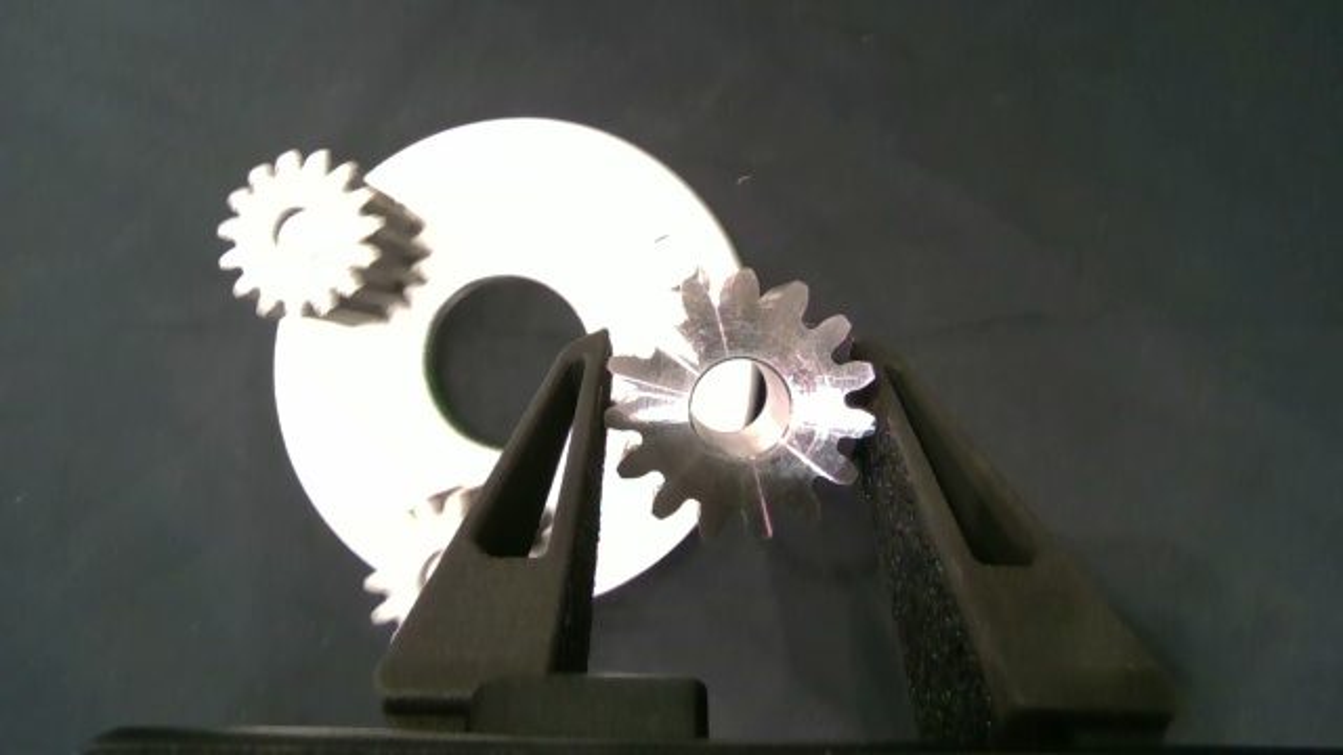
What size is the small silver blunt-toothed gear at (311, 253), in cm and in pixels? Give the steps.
Real size ≈ 4.2 cm
Opposite edges: (262, 314), (366, 188)
Size in pixels = √((366 − 262)² + (314 − 188)²) = 163 px
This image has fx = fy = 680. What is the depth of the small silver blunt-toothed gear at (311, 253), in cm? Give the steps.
Distance from the camera = focal length × real size ÷ size in pixels = 680 × 4.2 ÷ 163 = 17.5 cm
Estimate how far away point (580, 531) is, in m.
0.08
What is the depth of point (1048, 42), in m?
0.19
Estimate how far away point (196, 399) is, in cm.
20.7
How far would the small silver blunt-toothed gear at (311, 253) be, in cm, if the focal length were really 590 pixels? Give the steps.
Distance from the camera = focal length × real size ÷ size in pixels = 590 × 4.2 ÷ 163 = 15.2 cm
